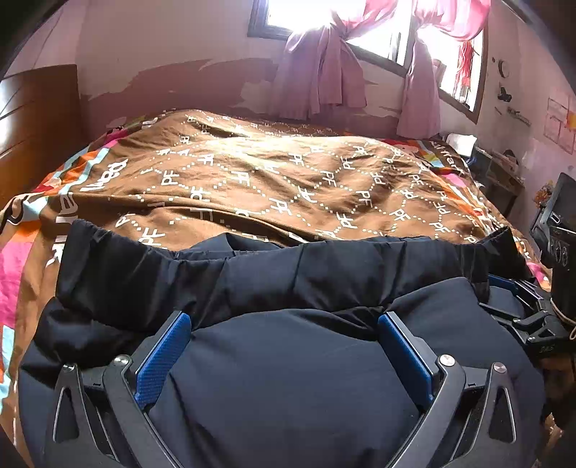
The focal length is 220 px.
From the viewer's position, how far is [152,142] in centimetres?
49.9

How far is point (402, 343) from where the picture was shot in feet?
0.268

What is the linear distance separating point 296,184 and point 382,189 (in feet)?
0.574

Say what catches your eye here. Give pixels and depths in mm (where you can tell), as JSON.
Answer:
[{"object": "brown patterned bed quilt", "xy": [270, 173], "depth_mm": 364}, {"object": "bulky dark navy padded jacket", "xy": [288, 378]}]

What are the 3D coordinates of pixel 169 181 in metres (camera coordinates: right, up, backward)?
(-0.168, 0.101, -0.285)

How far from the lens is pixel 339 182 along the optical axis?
1.324ft

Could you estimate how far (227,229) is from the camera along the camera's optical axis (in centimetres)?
24.6

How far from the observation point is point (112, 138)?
1.657 feet

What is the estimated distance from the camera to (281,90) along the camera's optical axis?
834mm

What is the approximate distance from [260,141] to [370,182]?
26.7cm

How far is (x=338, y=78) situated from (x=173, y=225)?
1.066 metres

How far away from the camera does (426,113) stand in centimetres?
94.6

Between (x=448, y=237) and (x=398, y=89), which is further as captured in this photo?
(x=398, y=89)

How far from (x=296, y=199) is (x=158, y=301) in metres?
0.256

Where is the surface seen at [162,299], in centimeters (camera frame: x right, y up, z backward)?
(-8.8, -3.6, -14.1)

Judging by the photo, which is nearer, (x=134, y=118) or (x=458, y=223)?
(x=458, y=223)

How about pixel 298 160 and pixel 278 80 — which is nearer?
pixel 298 160

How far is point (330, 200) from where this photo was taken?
0.363 m
